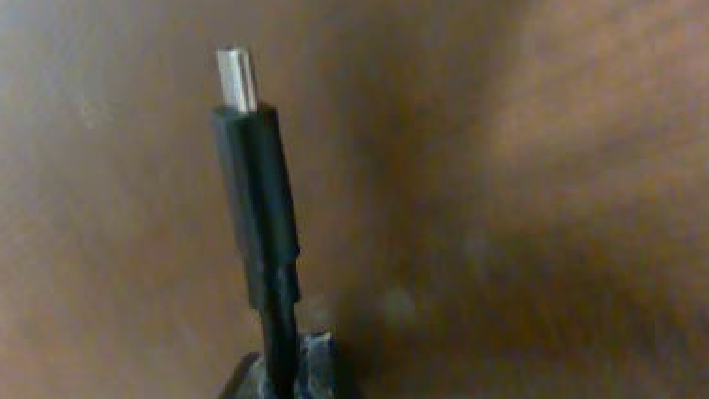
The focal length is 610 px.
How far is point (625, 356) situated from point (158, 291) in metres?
0.089

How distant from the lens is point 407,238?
0.279 feet

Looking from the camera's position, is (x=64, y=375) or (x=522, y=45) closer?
(x=522, y=45)

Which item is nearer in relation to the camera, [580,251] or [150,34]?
[580,251]

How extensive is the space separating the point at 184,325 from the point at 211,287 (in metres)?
0.015

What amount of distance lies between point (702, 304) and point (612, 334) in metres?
0.010

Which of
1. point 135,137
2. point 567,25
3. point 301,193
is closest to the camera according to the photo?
point 567,25

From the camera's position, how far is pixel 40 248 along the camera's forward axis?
0.154 meters

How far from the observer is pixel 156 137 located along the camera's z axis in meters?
0.111

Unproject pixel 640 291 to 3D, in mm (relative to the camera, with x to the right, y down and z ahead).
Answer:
(30, 10, 70)

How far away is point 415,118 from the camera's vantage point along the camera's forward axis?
0.079 metres

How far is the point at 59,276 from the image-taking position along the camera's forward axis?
0.498 ft

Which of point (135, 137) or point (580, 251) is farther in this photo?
point (135, 137)

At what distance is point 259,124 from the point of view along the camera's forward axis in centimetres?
7.2

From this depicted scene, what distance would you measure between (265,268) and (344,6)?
1.41 inches

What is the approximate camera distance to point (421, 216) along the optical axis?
0.271 feet

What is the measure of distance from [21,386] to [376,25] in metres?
0.180

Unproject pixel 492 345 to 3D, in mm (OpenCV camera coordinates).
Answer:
(18, 19, 82)

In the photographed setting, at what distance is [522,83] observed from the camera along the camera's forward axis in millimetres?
70

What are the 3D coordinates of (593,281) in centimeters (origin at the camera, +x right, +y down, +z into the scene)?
(2.7, 0.9, 7.2)

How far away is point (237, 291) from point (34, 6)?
0.251ft

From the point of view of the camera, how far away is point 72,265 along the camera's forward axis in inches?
5.74

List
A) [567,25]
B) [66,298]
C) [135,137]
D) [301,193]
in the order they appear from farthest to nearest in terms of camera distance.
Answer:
[66,298] > [135,137] > [301,193] > [567,25]
